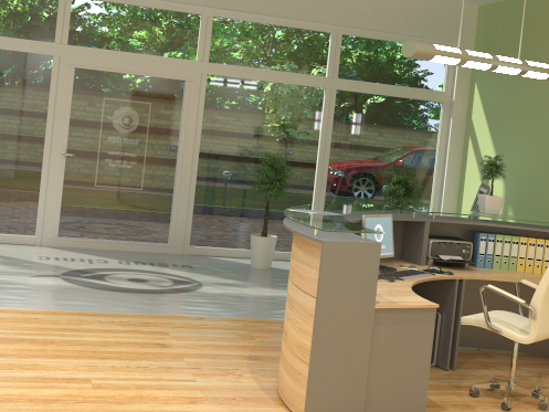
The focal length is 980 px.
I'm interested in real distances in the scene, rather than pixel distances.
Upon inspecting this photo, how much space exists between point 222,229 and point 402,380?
21.2ft

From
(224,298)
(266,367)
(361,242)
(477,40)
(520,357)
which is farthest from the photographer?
(477,40)

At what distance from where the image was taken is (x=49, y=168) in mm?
11573

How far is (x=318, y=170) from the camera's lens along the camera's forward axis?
1232 centimetres

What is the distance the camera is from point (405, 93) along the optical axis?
1248 centimetres

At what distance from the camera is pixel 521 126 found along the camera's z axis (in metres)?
11.1

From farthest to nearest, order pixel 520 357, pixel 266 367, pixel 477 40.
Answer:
pixel 477 40 > pixel 520 357 > pixel 266 367

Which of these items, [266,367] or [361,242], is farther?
[266,367]

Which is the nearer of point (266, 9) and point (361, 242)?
point (361, 242)

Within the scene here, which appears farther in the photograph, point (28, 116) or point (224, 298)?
point (28, 116)

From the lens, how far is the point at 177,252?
12025 mm

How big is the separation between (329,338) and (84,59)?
22.7ft

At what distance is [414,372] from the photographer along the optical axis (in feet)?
19.5

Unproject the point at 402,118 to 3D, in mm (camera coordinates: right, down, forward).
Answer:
(1654, -1126, 12529)

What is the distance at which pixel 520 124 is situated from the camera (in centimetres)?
1113

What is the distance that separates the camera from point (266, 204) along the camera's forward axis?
11539 millimetres

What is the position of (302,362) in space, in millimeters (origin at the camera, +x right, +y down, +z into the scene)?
(165, 911, 5774)

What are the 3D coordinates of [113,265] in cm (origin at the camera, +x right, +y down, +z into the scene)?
(-171, 63, 1071)

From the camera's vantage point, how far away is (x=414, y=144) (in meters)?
12.6

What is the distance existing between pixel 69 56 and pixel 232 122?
2055mm

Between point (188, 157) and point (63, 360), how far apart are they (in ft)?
18.1

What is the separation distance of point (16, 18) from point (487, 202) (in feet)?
20.2

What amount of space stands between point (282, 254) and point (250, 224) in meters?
0.56
